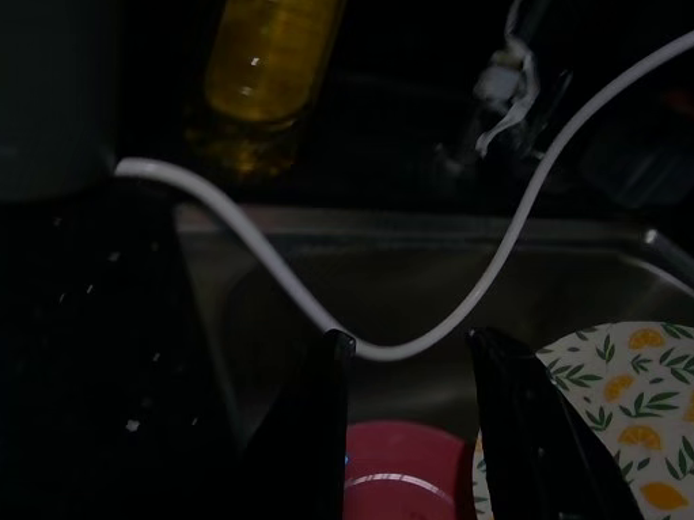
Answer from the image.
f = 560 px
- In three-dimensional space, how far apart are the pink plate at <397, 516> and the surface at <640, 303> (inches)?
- approximately 14.2 inches
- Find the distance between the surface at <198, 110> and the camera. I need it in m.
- approximately 0.366 metres
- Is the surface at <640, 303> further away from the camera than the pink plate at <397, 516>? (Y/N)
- Y
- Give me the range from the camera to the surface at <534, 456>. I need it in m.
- approximately 0.072 metres
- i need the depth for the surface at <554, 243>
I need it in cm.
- approximately 51.6 centimetres
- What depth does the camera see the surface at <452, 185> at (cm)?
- approximately 47.2 centimetres
